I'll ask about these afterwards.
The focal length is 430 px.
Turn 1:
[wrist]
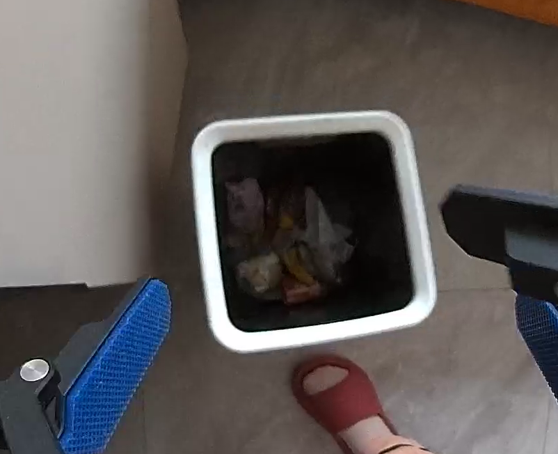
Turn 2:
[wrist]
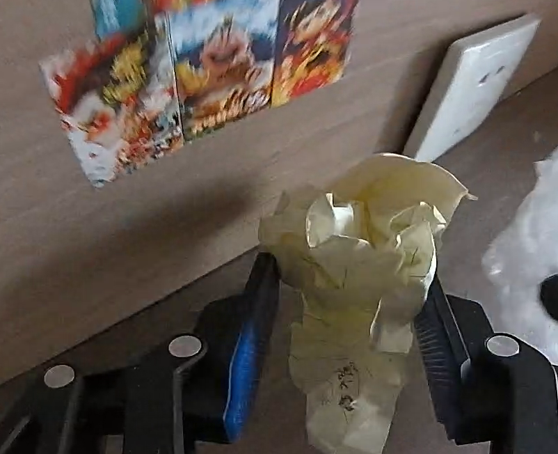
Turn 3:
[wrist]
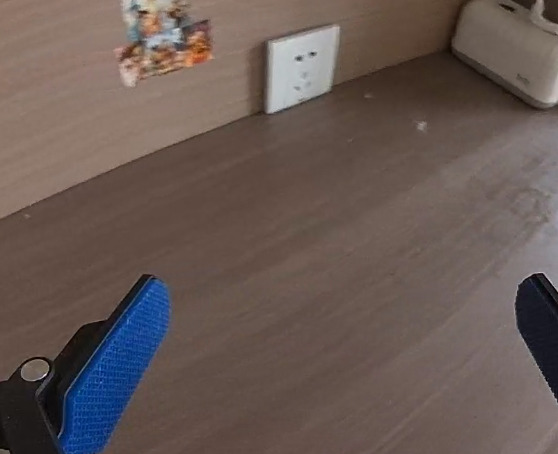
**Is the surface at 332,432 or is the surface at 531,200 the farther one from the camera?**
The surface at 531,200.

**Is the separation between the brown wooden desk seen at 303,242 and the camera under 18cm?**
no

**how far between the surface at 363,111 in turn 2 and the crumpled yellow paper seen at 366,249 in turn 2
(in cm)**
That's roughly 7.8cm.

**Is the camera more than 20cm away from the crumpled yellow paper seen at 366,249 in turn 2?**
no

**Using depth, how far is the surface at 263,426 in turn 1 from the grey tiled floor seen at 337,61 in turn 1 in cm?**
I get 62.5cm.

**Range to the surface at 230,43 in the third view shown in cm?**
That's 36.0cm.

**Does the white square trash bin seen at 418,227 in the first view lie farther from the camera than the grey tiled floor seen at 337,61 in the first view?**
no

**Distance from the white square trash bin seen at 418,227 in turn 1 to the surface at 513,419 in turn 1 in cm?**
I'd say 54.5cm.

